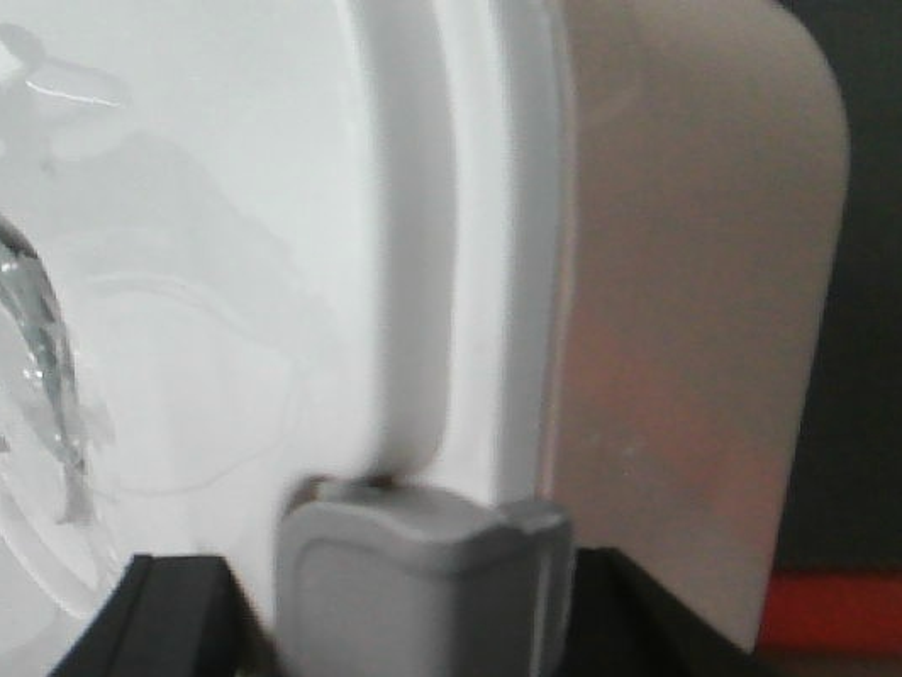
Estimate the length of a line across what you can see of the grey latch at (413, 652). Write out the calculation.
True size ≈ 3.3 cm
Edges: (273, 635), (554, 669)
Size in pixels = √((554 − 273)² + (669 − 635)²) = 283 px
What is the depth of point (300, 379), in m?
0.096
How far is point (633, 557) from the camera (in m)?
0.120
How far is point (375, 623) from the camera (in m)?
0.084
